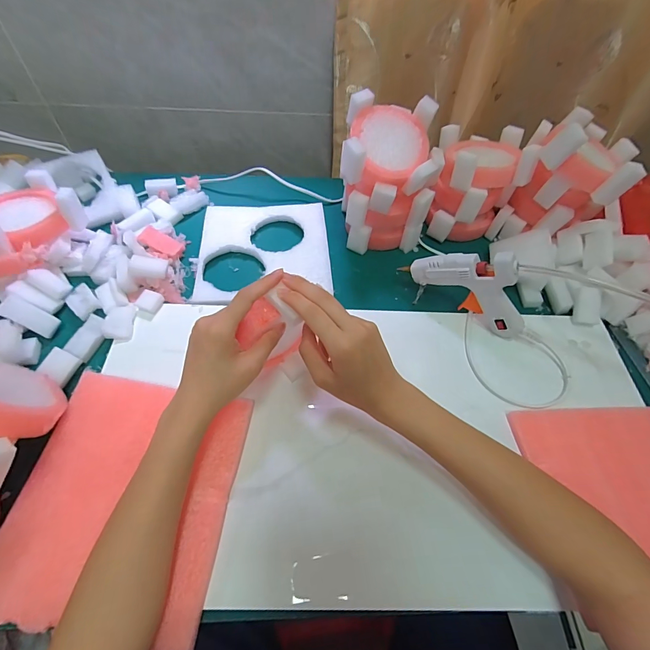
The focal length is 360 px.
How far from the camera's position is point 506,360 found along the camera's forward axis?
0.427 meters

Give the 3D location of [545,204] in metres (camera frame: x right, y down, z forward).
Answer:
(0.289, -0.158, 0.476)

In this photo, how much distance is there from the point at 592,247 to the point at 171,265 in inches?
21.46

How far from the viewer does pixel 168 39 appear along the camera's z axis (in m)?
0.570

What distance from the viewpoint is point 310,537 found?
32.1cm

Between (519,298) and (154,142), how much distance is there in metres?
0.696

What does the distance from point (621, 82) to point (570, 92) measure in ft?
0.224

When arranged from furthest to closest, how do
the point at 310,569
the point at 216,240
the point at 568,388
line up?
the point at 216,240, the point at 568,388, the point at 310,569

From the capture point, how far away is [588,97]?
0.620 metres

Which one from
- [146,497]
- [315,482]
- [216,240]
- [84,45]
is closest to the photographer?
[146,497]

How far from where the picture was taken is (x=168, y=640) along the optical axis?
26.9cm

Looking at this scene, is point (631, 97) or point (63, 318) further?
point (631, 97)

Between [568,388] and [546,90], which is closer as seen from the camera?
[568,388]

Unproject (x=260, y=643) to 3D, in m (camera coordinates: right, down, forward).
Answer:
(-0.074, 0.364, 0.415)

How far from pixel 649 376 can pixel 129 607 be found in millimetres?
556

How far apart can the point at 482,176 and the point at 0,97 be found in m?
0.821

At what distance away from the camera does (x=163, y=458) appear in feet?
0.902

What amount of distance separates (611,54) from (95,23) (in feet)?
2.637

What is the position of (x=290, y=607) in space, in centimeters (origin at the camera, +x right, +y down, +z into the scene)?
(-2.8, 22.7, 29.1)

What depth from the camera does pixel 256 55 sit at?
593 mm

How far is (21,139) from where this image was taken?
1.748 feet

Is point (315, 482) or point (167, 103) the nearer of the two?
point (315, 482)

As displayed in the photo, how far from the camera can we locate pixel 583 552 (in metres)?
0.260
